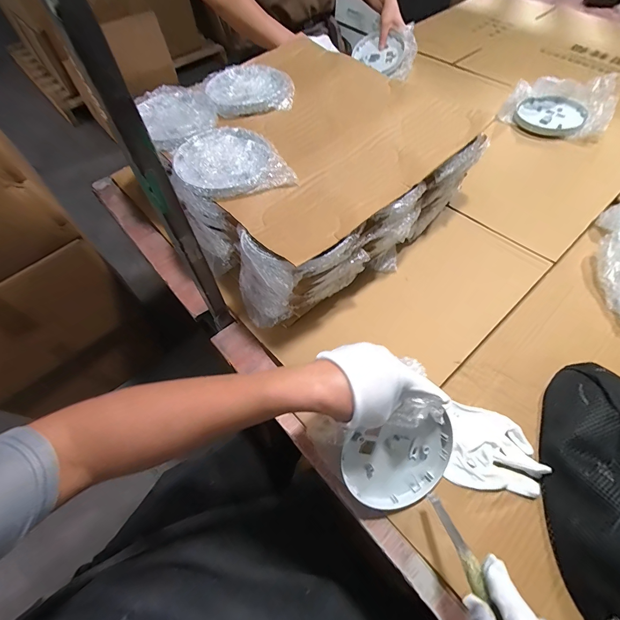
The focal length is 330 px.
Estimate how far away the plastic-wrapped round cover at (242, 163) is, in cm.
46.9
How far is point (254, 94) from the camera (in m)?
0.550
